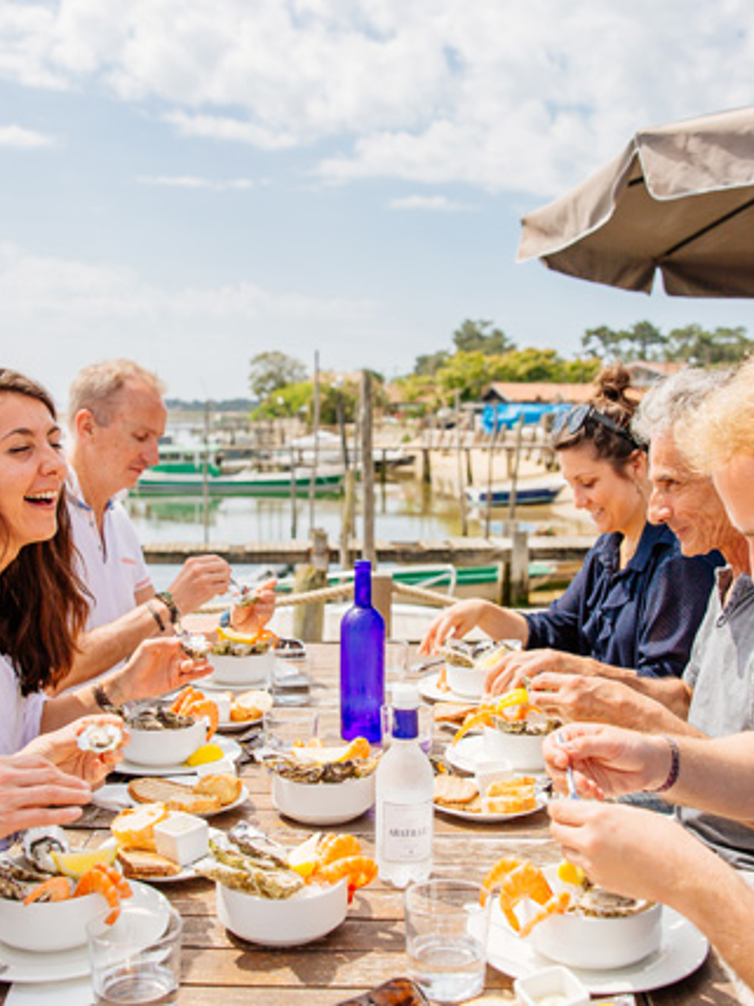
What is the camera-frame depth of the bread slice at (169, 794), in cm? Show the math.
Opposite edges: (127, 787), (221, 806)
True size parallel to the image plane ~ 19.7 cm
Size in pixels = sqrt((221 - 127)**2 + (806 - 787)**2) = 96 px
Focal length ~ 920 px
Depth = focal length * true size / size in pixels = 920 * 19.7 / 96 = 188.8 cm
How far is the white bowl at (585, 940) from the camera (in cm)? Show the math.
Opposite edges: (528, 942), (661, 928)
True size parallel to the image plane ~ 18.9 cm
Size in pixels = sqrt((661 - 528)**2 + (942 - 928)**2) = 134 px
Depth = focal length * true size / size in pixels = 920 * 18.9 / 134 = 129.8 cm
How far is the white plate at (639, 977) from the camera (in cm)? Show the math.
Opposite edges: (487, 948), (710, 950)
True size parallel to the image plane ~ 31.9 cm
Size in pixels = sqrt((710 - 487)**2 + (950 - 948)**2) = 223 px
Depth = focal length * true size / size in pixels = 920 * 31.9 / 223 = 131.6 cm
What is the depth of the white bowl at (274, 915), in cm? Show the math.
Opposite edges: (217, 916), (347, 913)
True size parallel to the image plane ~ 19.4 cm
Size in pixels = sqrt((347 - 217)**2 + (916 - 913)**2) = 130 px
Depth = focal length * true size / size in pixels = 920 * 19.4 / 130 = 137.3 cm
